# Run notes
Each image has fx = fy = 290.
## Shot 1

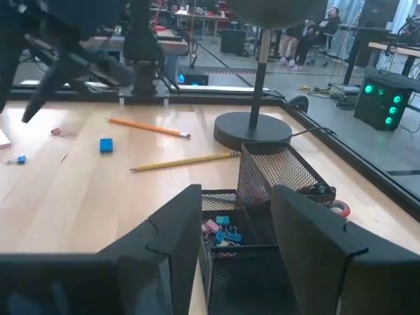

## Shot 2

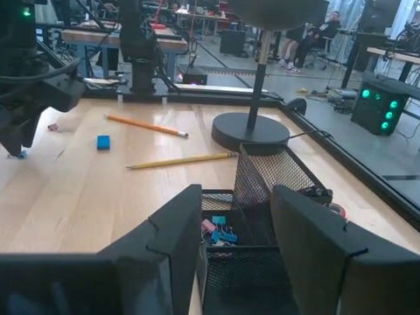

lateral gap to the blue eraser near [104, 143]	Left by 182 millimeters.
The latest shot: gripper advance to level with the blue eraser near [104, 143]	360 millimeters.
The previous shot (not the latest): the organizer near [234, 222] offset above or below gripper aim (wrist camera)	Down by 138 millimeters.
